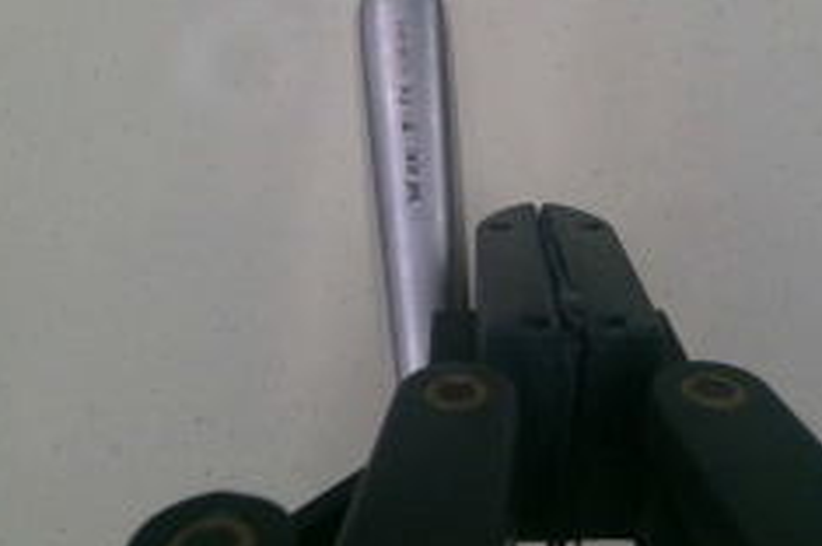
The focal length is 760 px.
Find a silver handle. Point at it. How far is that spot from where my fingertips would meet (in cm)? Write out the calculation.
Where the fingertips would meet: at (531, 264), depth: about 11.2 cm
Silver handle: at (404, 19), depth: about 12.5 cm
Ahead = object depth - fingertip depth = 12.5 - 11.2 = 1.3 cm
Right of the fingertips: about -2.0 cm
Down from the fingertips: about -4.0 cm
Straight-line distance = sqrt(ahead^2 + right^2 + down^2) = sqrt(1.3^2 + (-2.0)^2 + (-4.0)^2) = 4.7 cm
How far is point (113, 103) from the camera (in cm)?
12.3
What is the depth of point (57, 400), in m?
0.117
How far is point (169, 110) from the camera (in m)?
0.123
